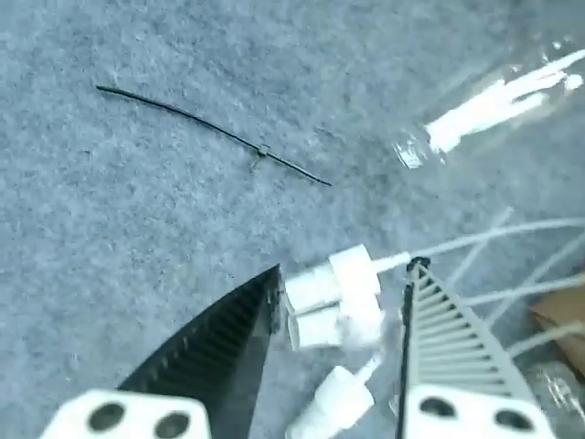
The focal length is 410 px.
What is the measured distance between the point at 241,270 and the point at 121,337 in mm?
63

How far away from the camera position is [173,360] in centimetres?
9.1

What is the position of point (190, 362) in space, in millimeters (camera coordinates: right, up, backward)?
(-22, -32, -91)

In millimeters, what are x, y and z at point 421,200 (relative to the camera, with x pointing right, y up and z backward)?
(58, 8, -184)

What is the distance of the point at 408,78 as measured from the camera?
0.176 metres

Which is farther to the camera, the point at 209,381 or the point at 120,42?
the point at 120,42

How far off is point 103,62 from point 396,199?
13.7cm

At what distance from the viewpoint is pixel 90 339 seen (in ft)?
0.616

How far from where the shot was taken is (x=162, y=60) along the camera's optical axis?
0.566ft

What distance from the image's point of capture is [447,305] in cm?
10.6

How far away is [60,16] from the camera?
0.169 m

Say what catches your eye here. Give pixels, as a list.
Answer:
- black zip tie (214, 126)

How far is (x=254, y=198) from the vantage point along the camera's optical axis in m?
0.181

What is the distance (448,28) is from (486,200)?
0.075 m

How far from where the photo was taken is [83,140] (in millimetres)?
176

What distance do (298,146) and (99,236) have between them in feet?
0.314

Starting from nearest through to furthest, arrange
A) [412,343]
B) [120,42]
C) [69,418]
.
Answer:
[69,418], [412,343], [120,42]

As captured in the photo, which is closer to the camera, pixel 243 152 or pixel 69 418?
pixel 69 418
